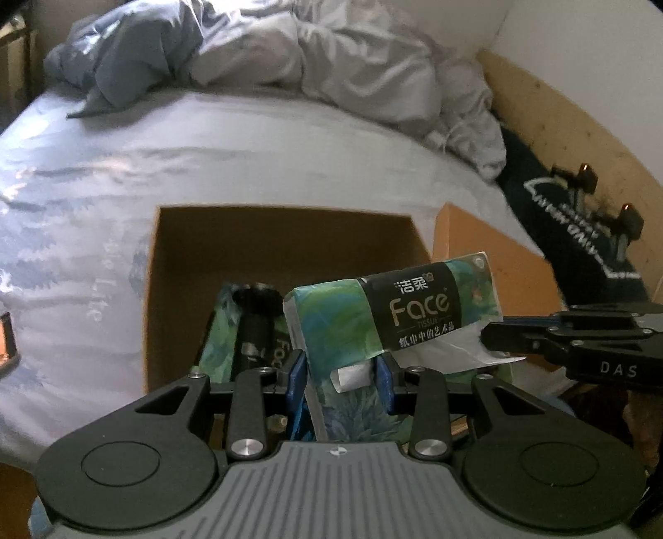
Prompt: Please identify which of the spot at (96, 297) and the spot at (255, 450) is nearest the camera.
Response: The spot at (255, 450)

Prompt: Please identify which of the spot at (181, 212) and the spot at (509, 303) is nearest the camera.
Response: The spot at (181, 212)

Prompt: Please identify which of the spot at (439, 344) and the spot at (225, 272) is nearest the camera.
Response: The spot at (439, 344)

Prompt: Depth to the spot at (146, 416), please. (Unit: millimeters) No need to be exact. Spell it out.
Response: Sixty-four millimetres

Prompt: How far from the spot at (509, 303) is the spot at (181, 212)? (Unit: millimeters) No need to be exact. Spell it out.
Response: Four hundred sixty millimetres

